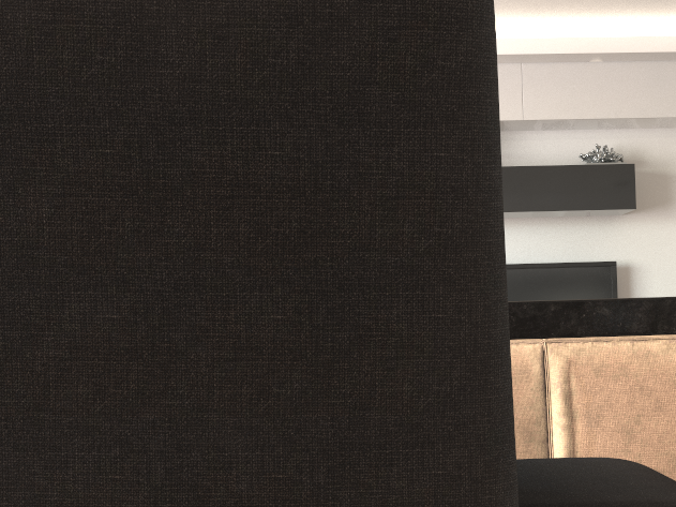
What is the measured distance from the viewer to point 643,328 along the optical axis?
0.97 metres

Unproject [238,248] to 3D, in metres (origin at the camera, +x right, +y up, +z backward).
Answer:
(-0.06, 0.00, -0.56)

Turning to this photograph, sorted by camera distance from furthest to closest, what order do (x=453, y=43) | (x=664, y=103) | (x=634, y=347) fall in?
(x=664, y=103)
(x=634, y=347)
(x=453, y=43)

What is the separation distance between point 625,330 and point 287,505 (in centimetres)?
52

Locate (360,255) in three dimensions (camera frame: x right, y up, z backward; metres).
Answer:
(0.01, 0.00, -0.56)

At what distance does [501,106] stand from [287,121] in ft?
20.4

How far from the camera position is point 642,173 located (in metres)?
6.89

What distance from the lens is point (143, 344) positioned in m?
0.56

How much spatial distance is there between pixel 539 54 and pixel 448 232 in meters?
6.11

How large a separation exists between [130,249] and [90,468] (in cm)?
13

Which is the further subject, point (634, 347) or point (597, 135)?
point (597, 135)

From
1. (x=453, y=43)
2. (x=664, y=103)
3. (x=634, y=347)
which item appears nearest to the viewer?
(x=453, y=43)

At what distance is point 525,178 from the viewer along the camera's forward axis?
21.4 ft

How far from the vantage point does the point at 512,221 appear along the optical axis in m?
6.89

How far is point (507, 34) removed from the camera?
6.50 meters

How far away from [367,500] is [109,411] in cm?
16

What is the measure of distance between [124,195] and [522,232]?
650cm

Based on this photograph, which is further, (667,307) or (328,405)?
(667,307)

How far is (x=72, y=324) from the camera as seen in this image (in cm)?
56

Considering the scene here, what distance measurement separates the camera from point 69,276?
1.84 feet

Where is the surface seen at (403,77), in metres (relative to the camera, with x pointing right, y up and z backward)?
(0.04, 0.10, -0.54)

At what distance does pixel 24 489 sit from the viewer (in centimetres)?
57

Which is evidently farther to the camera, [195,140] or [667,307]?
[667,307]
